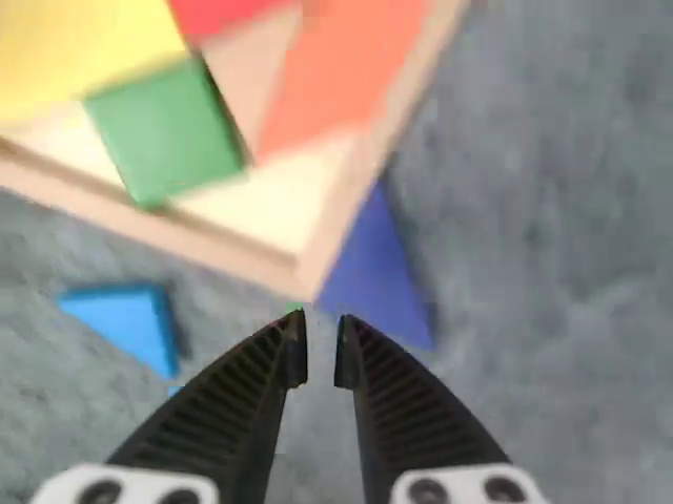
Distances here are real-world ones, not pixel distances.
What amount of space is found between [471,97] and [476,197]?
0.103ft

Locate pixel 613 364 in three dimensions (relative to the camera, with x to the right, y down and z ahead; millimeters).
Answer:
(104, 44, 176)

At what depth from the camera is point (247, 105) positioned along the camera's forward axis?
0.137 m

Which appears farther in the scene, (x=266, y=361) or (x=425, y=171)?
(x=425, y=171)

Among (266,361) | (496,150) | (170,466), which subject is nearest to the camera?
(170,466)

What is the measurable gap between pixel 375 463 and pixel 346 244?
0.081 meters

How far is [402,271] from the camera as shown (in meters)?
0.155

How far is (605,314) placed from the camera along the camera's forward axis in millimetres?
169

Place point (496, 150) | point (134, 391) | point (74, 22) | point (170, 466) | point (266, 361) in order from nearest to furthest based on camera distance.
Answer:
1. point (170, 466)
2. point (266, 361)
3. point (74, 22)
4. point (496, 150)
5. point (134, 391)

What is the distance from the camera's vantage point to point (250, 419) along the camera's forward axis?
0.289ft

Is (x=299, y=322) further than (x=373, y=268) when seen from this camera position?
No

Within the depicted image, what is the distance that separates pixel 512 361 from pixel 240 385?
11.7 cm

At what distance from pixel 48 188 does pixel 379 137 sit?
0.325 ft

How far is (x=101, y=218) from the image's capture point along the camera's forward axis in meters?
0.147

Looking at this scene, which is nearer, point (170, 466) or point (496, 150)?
point (170, 466)

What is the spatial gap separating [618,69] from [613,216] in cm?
4.6

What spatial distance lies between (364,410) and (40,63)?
126mm

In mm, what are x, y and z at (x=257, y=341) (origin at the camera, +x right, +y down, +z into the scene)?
(-17, 22, 110)

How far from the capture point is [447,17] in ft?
0.417

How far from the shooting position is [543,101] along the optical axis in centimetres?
14.3

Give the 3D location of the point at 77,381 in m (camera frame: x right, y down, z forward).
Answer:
(-0.094, 0.051, 0.178)

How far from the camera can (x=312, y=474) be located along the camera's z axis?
19.5cm

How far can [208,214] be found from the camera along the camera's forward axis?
0.153 metres
